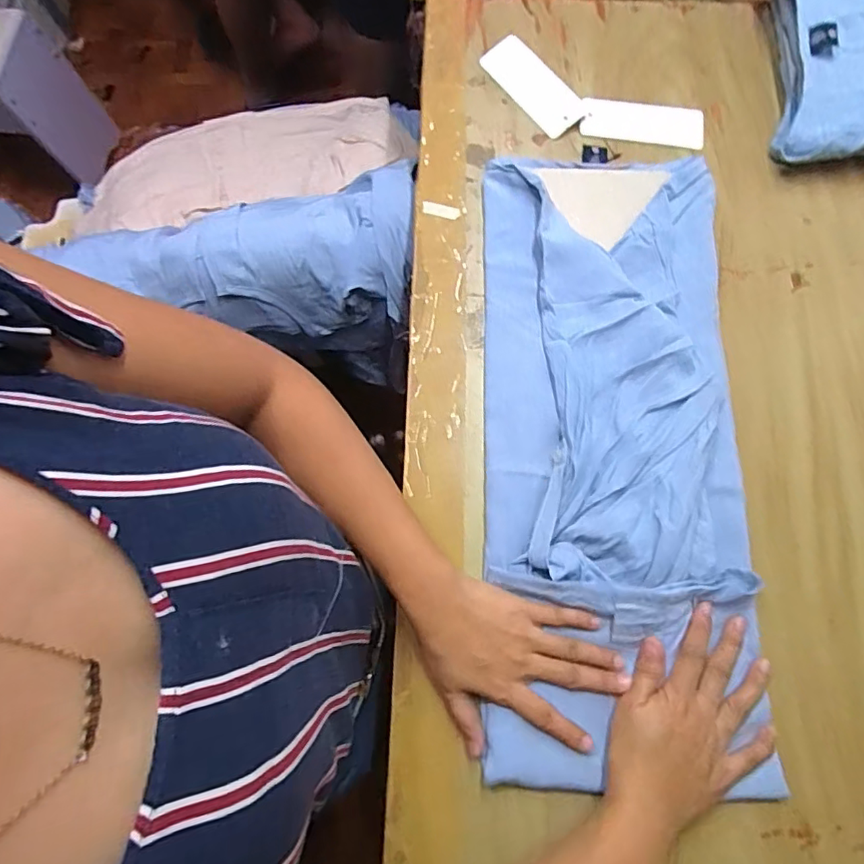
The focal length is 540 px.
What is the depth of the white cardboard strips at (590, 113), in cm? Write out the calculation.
Opposite edges: (479, 60), (702, 149)
Actual size ≈ 23.8 cm
Size in pixels = √((702 − 479)² + (149 − 60)²) = 240 px
Distance from the camera = focal length × actual size / size in pixels = 540 × 23.8 / 240 = 53.5 cm
